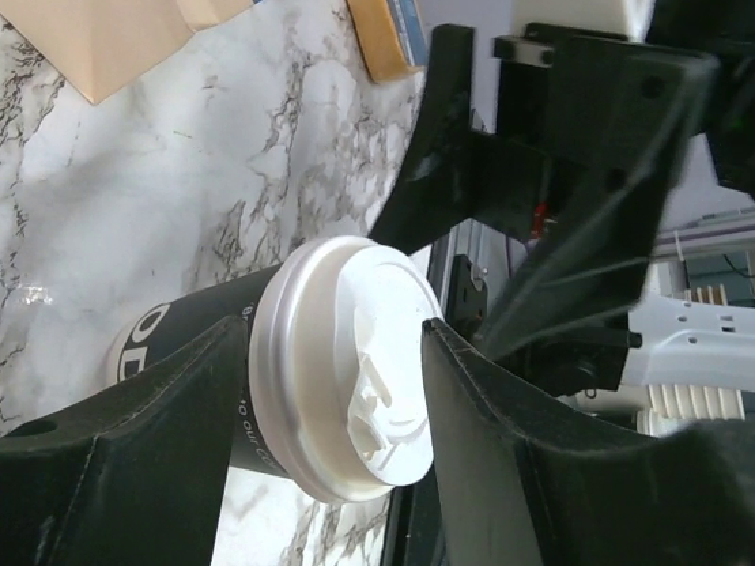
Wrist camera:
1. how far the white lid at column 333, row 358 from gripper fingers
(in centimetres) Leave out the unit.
0.8
